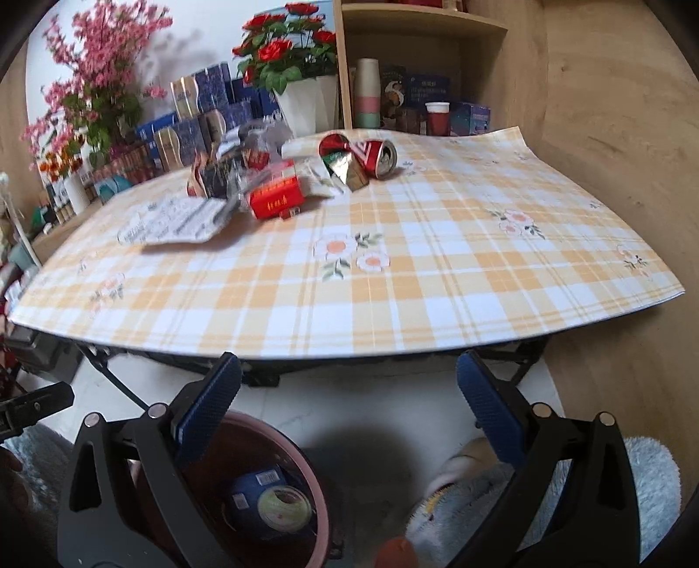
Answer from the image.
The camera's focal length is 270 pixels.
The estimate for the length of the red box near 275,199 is 5.8 cm.
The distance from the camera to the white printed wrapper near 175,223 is 25.6 cm.
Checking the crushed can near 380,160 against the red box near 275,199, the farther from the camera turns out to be the crushed can.
